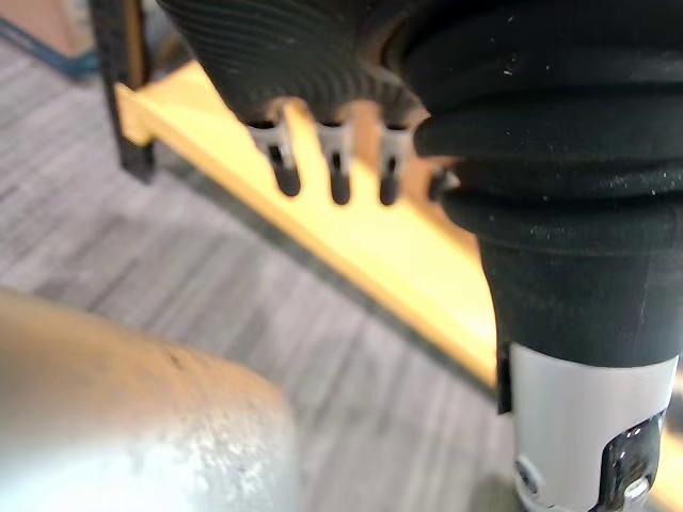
Input: Tell me by how much the point at (2,194) is farther from the camera than the point at (558,386). Say it as you would aloud.
Output: Thirty-seven centimetres
Input: how far away is the point at (38,178) from the camera in this shot
Say it as you would aloud.
Output: Forty-six centimetres
Input: How far are the point at (558,386) and the point at (345,301) from each other? Say it as you would aloud.
Output: Fifty-eight centimetres
Input: Where along the depth axis is the point at (385,448), counting from the camera? Say it as you would aloud.
Output: Sixty centimetres
Input: Please report the distance between the lens and the point at (264,339). Say it as you would aloud.
Output: Fifty-five centimetres
Input: Now find how far the point at (415,109) is from the point at (385,448). Say it as you would aloud.
Output: Sixty-four centimetres
Input: Report the point-to-point distance between the point at (264,339) and the point at (38,178). Say it as you would aloud.
Output: Forty centimetres
